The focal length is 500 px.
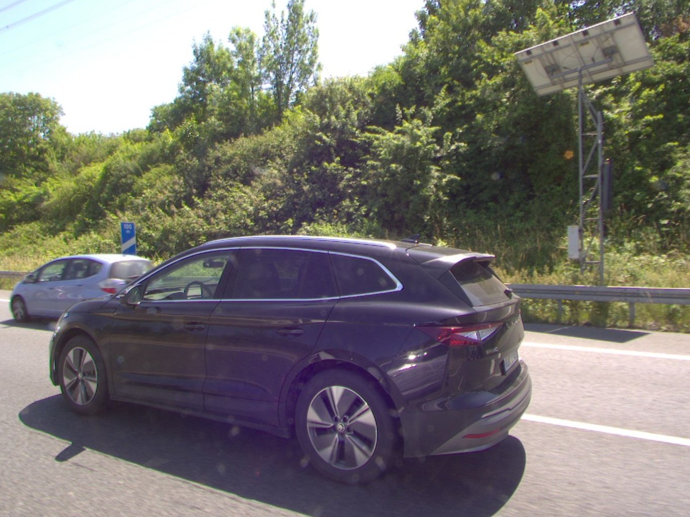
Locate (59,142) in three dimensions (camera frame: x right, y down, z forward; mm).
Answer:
(-22496, -8779, 37698)

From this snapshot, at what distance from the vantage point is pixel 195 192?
917 inches

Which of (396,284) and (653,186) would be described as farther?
(653,186)

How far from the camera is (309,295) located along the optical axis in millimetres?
3571

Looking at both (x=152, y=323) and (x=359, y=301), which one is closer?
(x=359, y=301)

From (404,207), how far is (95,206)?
1994 centimetres

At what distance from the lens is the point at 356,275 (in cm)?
355

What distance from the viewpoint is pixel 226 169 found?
22.5m

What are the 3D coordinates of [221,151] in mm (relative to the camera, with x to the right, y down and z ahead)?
(-6031, -4971, 23789)

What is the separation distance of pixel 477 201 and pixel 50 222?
25008 millimetres

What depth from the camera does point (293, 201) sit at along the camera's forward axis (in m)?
19.3

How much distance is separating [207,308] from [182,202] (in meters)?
20.9

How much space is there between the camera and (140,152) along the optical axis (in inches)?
1077

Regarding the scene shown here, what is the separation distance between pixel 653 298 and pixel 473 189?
7.95m

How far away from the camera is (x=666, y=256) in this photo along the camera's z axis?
45.6 feet

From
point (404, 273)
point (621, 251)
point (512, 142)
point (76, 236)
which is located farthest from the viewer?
point (76, 236)

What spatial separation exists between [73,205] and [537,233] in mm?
25777

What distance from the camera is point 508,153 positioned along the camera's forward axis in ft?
55.7

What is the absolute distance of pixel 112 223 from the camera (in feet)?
82.9

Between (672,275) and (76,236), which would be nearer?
(672,275)

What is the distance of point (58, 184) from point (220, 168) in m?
15.3

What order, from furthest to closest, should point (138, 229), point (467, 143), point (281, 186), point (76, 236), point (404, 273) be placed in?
point (76, 236) > point (138, 229) > point (281, 186) > point (467, 143) > point (404, 273)

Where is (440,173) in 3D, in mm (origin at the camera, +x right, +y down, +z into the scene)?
(3259, -2807, 17454)
